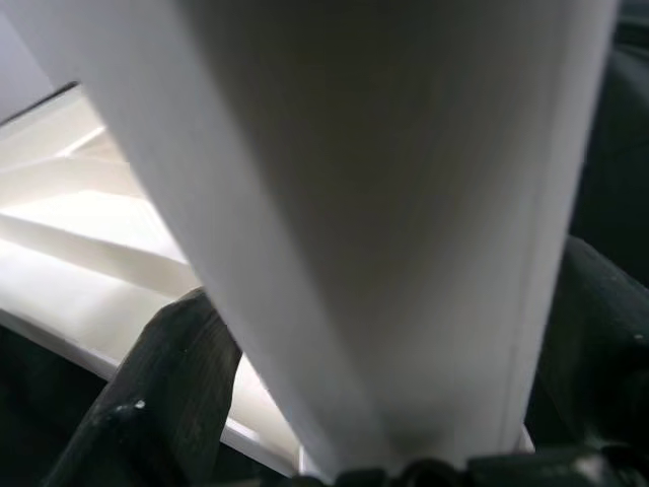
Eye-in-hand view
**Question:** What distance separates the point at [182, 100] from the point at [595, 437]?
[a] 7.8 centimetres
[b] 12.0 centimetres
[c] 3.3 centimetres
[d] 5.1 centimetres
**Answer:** a

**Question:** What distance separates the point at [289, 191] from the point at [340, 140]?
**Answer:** 0.8 centimetres

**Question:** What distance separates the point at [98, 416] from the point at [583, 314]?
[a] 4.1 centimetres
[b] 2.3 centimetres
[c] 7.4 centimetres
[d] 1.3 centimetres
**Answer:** c

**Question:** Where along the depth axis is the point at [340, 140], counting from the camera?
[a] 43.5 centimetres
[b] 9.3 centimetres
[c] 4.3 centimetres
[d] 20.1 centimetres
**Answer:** c

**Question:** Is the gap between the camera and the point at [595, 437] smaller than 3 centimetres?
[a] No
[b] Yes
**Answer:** a

